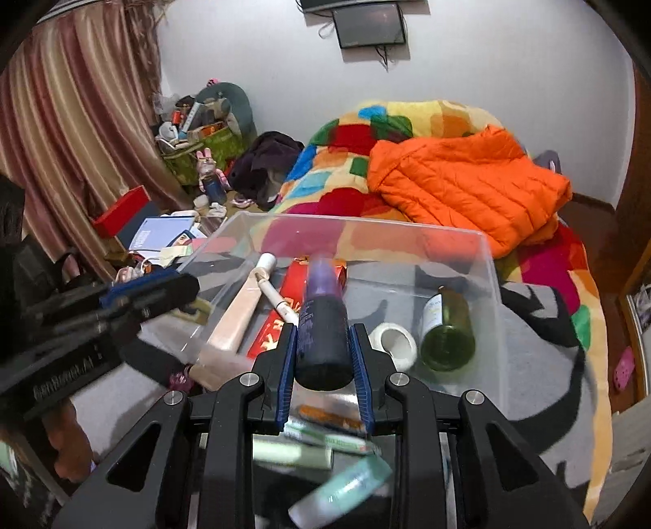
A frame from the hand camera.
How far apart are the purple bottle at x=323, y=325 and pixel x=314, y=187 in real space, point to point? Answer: 56.2 centimetres.
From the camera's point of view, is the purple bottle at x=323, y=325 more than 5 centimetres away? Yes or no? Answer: Yes.
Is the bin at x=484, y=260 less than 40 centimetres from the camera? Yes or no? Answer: Yes.
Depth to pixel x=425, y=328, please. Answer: 16.2 centimetres.
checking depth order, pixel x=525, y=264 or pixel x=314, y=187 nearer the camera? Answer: Pixel x=525, y=264.
